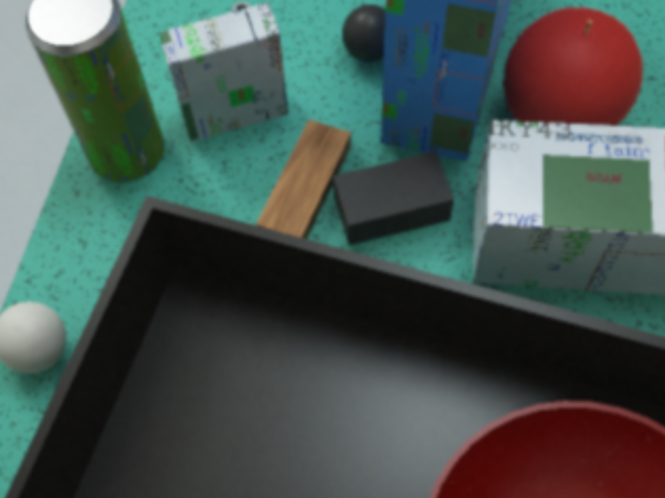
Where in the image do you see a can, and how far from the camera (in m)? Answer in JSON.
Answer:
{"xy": [98, 77], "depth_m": 0.515}

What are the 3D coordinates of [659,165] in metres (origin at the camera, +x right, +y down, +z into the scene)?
(0.180, -0.045, 0.519)

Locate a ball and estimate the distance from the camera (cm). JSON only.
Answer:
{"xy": [364, 32], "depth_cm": 62.1}

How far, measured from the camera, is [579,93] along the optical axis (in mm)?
554

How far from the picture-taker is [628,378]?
50.7 centimetres

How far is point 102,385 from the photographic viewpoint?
50.5cm

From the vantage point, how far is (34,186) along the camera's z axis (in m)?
1.457

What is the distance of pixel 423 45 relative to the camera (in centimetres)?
52.6

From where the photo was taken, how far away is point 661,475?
1.563ft

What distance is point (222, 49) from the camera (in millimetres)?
558

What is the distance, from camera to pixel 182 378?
53.9cm

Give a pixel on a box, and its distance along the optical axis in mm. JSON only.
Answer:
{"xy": [226, 70], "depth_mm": 575}
